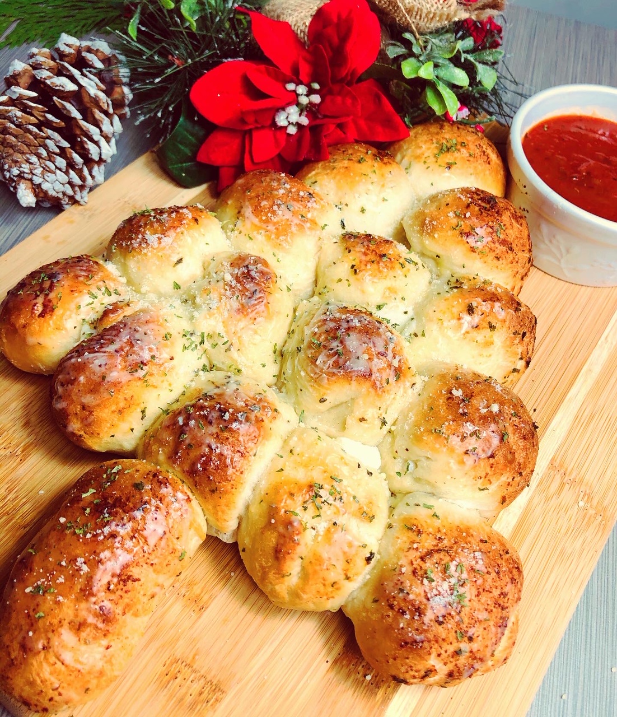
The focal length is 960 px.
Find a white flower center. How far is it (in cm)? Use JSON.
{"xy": [299, 108], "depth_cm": 50.4}
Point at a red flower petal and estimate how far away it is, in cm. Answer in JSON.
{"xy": [230, 96], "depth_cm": 50.0}
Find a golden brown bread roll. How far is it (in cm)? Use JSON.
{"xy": [437, 596], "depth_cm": 39.1}
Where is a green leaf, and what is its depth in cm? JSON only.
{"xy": [186, 150], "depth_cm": 51.5}
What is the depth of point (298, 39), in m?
0.50
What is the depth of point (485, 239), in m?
0.46
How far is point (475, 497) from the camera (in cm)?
41.9
